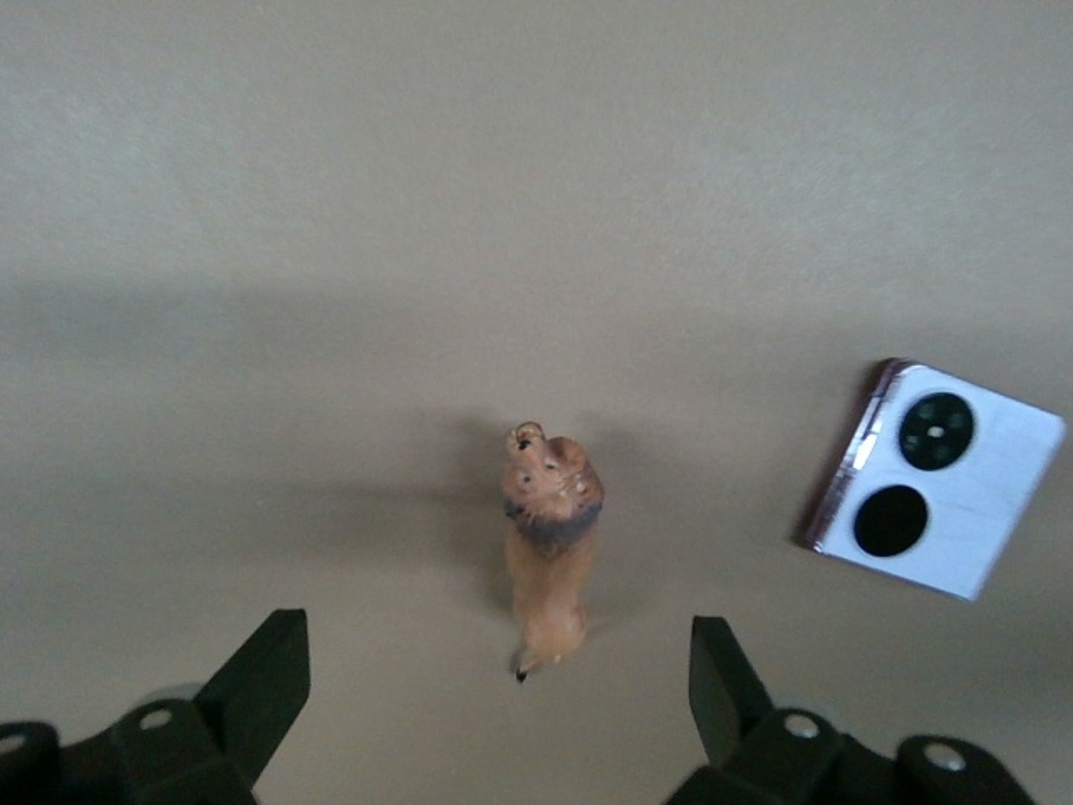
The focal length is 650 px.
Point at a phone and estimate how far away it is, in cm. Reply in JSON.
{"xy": [944, 462], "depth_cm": 26.1}
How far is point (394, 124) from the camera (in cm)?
23.7
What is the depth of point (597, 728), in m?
0.30
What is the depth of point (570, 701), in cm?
29.4
